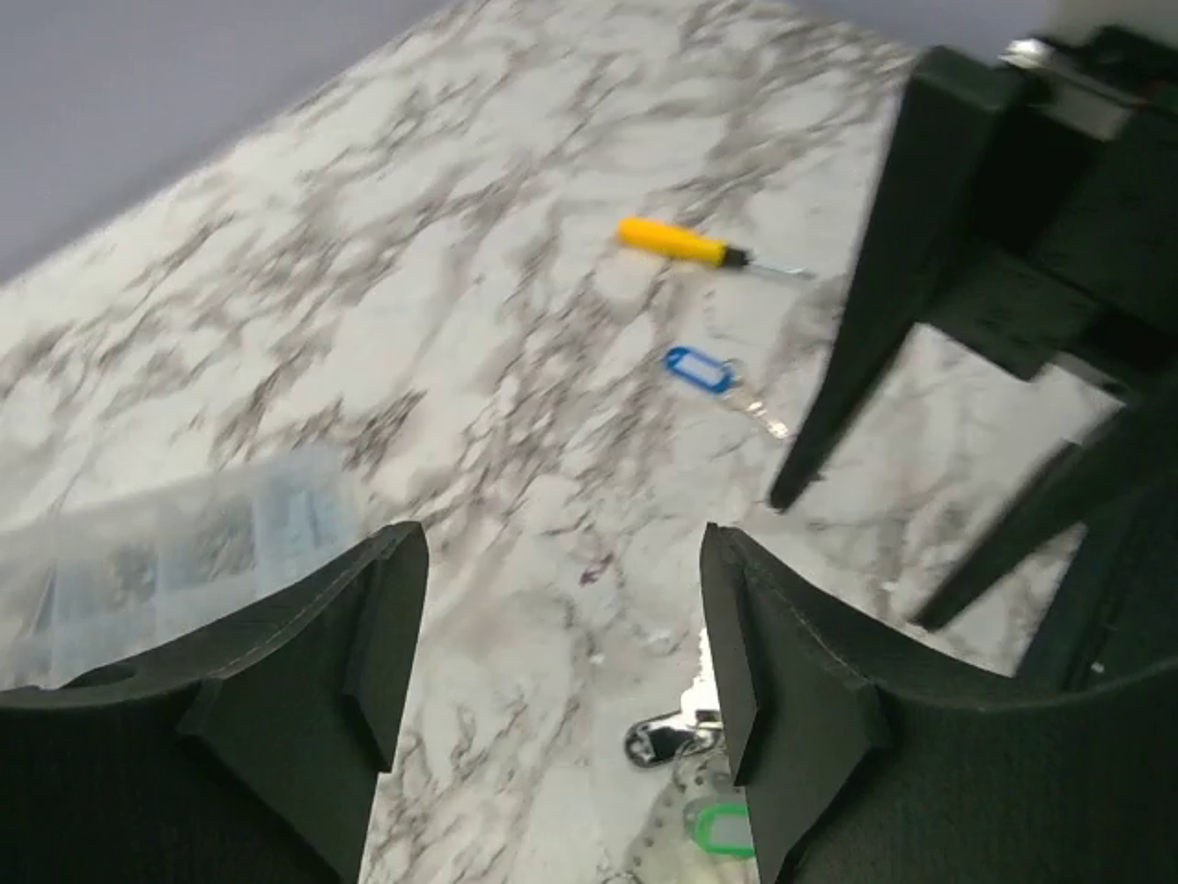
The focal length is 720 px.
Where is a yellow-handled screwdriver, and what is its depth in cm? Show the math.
Location: (659, 238)
Edge pixels: (619, 227), (810, 277)
Apparent span = √((810 − 619)² + (277 − 227)²) = 197 px
Real span ≈ 14.3 cm
Distance = focal length × real span ÷ apparent span = 720 × 14.3 ÷ 197 = 52.3 cm
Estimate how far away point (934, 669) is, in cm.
7.5
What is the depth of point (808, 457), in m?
0.201
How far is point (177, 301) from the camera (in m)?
0.531
